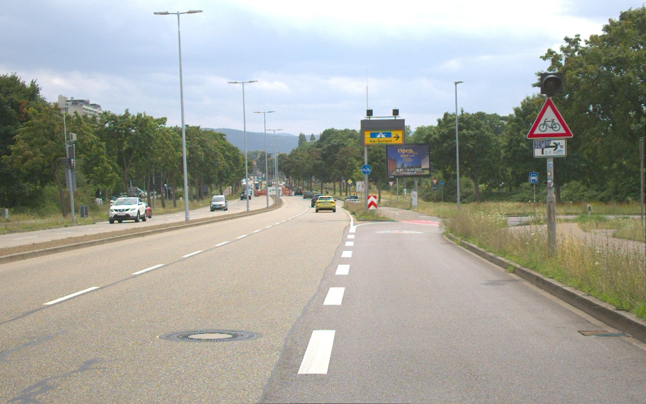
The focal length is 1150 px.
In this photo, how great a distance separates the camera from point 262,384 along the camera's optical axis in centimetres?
906

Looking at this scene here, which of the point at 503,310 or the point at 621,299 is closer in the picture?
the point at 621,299

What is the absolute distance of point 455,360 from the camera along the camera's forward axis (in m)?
10.5

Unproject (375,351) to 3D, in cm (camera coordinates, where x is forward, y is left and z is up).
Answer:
(1099, -52, -146)

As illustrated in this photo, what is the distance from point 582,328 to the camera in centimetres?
1317

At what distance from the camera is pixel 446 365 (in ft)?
33.8

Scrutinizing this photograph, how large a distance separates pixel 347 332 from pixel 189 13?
149ft

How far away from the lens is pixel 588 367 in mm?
10101

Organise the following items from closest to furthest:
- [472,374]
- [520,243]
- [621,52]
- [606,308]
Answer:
[472,374]
[606,308]
[520,243]
[621,52]

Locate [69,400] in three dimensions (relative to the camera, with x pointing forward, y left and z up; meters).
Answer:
(8.37, 1.82, -1.46)

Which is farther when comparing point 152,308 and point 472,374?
point 152,308

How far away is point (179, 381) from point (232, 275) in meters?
11.9

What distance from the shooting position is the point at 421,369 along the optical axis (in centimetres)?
1003

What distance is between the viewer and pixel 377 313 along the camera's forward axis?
1454cm

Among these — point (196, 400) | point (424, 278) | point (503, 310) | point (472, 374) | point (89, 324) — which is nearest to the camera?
point (196, 400)

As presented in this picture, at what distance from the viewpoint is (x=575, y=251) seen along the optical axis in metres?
19.1

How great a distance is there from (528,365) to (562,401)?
5.34 ft

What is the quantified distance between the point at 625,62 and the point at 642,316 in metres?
56.4

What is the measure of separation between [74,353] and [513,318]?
5.62m

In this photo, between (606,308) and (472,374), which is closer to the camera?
(472,374)

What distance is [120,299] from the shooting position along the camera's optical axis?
16.4 m

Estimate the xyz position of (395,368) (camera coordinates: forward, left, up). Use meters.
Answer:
(9.97, -0.65, -1.47)

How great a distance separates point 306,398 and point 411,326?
473 centimetres
